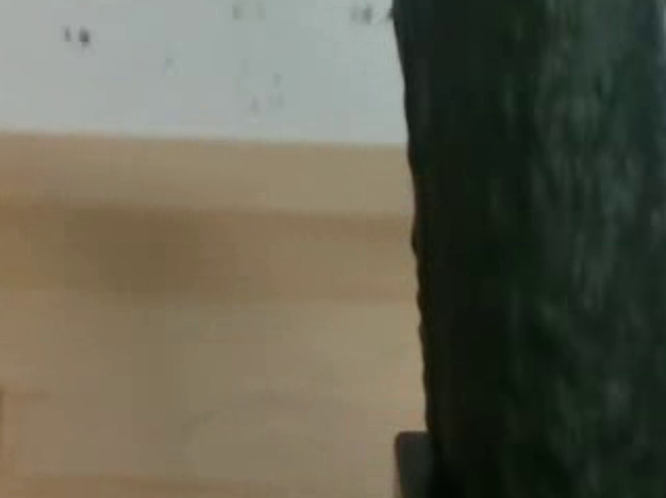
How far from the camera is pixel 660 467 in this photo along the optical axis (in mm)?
143

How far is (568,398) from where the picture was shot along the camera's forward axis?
0.136 meters

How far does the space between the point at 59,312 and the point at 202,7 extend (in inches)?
3.91

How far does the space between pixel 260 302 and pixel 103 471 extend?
5.8cm

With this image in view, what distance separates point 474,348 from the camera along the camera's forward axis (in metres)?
0.140

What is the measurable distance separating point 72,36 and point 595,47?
0.255 m

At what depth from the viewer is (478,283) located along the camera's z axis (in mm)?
138

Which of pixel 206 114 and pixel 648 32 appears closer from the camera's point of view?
pixel 648 32

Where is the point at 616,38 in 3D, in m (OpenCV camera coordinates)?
(0.030, -0.022, 0.134)

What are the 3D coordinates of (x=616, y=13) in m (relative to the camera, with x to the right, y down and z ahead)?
(0.030, -0.025, 0.134)

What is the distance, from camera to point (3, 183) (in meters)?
0.335

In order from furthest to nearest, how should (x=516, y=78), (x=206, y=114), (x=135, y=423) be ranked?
(x=206, y=114), (x=135, y=423), (x=516, y=78)

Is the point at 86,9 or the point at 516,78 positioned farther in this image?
the point at 86,9

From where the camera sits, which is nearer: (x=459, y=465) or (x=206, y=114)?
(x=459, y=465)

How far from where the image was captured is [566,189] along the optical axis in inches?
5.26

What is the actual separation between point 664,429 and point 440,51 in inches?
1.95

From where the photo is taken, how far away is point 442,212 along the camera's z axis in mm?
141

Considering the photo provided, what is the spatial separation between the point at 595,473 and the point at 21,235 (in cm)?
22.4

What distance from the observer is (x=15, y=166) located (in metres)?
0.336

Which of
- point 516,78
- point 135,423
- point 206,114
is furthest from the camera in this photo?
point 206,114

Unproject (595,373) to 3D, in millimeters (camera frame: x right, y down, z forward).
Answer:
(28, 13, 136)

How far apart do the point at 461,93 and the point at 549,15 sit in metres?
0.012

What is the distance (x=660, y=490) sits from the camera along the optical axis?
14.3cm
